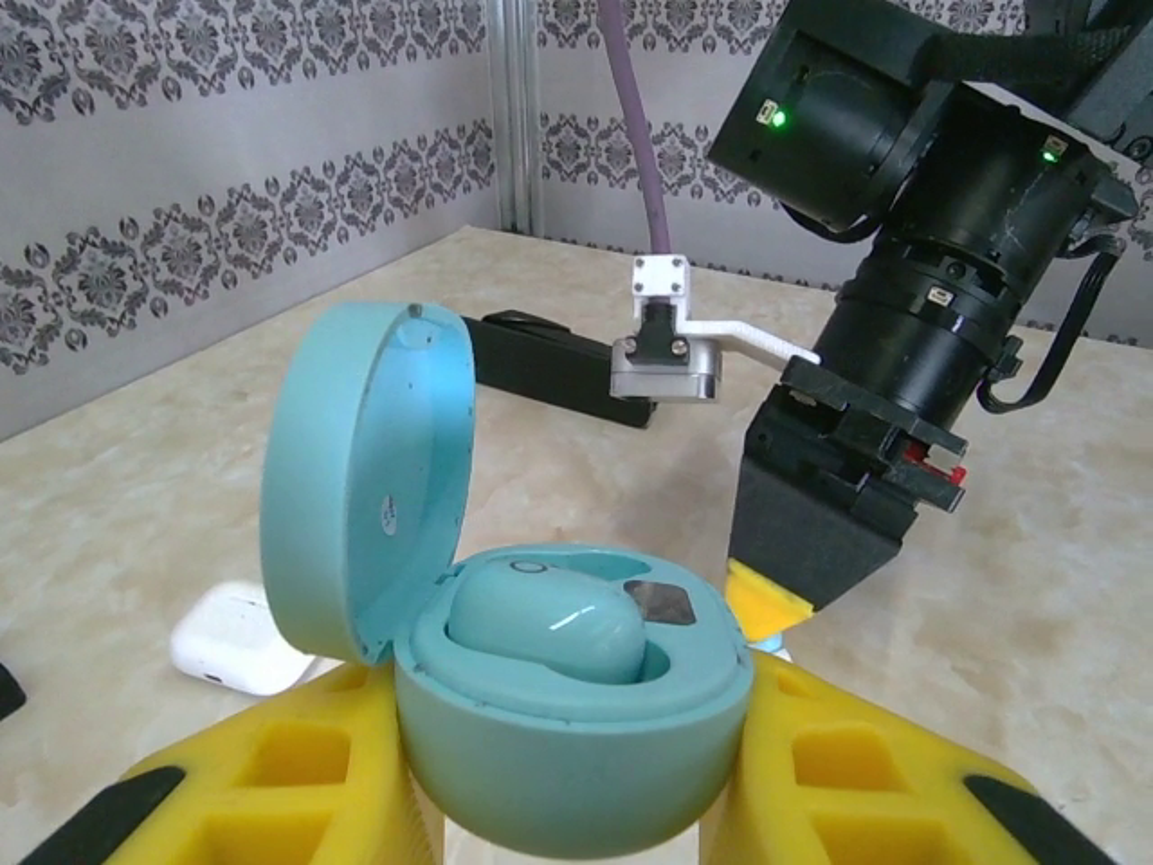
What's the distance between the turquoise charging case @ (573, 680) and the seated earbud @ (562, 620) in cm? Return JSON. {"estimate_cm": 0.6}
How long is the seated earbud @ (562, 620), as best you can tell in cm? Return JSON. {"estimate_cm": 2.1}
